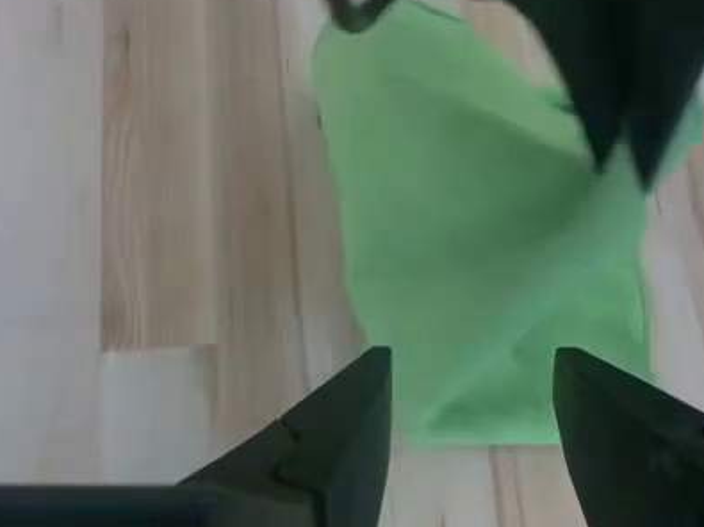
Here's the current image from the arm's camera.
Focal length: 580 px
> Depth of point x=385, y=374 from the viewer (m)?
approx. 0.092 m
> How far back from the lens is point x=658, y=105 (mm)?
approx. 135 mm
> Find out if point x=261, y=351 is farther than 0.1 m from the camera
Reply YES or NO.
YES
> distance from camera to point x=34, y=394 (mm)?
approx. 230 mm
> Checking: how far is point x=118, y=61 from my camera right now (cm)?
approx. 27.0 cm
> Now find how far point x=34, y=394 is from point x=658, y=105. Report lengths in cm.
approx. 23.3 cm
